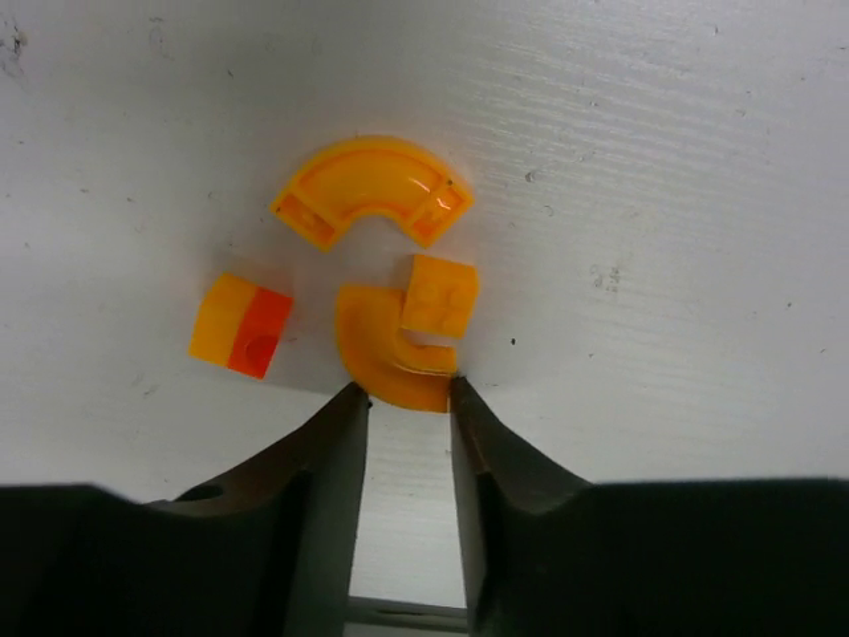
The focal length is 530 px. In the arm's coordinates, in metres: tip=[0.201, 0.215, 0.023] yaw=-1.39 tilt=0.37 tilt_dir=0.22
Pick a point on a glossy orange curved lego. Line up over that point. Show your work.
Glossy orange curved lego: pixel (384, 352)
Spot straight below the gripper: (408, 390)
Offset right in the picture ≈ -0.006 m
Offset up in the picture ≈ 0.014 m
Picture right, in the arm's axes = (cos(yaw), sin(yaw)) = (cos(-1.39), sin(-1.39)) = (0.180, -0.984)
Picture up, in the arm's axes = (-sin(yaw), cos(yaw)) = (0.984, 0.180)
Move = offset right · picture right + offset up · picture up = -0.006 · (0.180, -0.984) + 0.014 · (0.984, 0.180) = (0.013, 0.008) m
Goal = tip + move = (0.201, 0.215) + (0.013, 0.008) = (0.214, 0.223) m
Distance to move = √(0.013² + 0.008²) = 0.015 m
Lined up before moving (within 0.02 m)? 0.015 < 0.02, so yes
